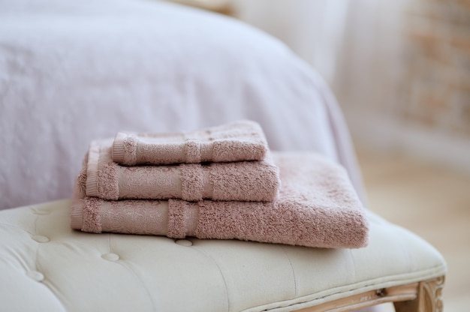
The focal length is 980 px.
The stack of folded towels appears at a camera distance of 1.13 metres.
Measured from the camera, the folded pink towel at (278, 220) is 1.14 metres away.
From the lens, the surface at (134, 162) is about 1.15 metres away.
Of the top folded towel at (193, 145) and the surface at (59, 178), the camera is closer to the top folded towel at (193, 145).
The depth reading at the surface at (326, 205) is 1.16 metres.
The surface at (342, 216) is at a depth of 1.14 metres.
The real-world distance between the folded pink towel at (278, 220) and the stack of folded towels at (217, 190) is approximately 0.08 metres.
